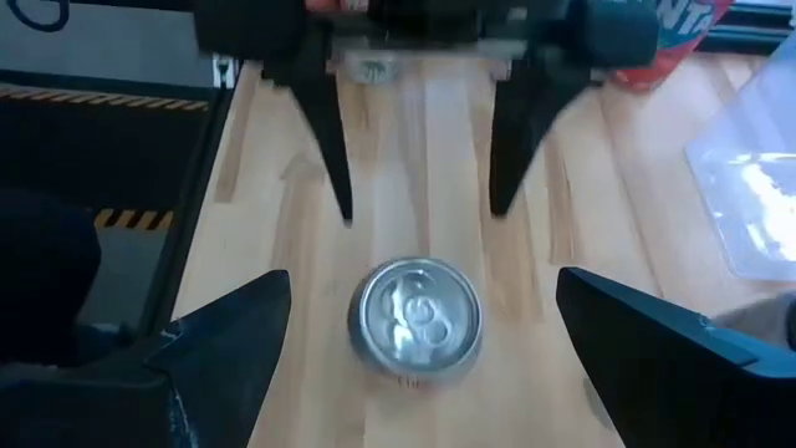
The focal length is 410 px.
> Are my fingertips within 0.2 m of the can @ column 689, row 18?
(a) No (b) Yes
(a) No
